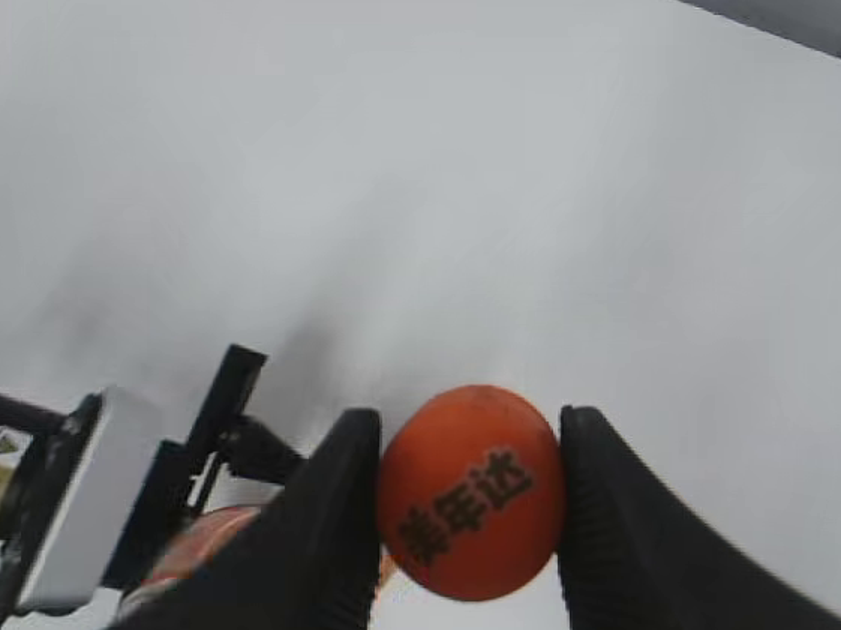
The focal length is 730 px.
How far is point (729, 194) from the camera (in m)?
0.436
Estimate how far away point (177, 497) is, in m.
0.317
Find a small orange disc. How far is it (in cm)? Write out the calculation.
Position in the image: (471, 500)
Opposite edges: (470, 386), (470, 599)
Span in pixels = 599 − 386 = 213 px
True span ≈ 3.1 cm
Depth = focal length × true span ÷ span in pixels = 730 × 3.1 ÷ 213 = 10.6 cm
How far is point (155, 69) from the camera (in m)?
0.482
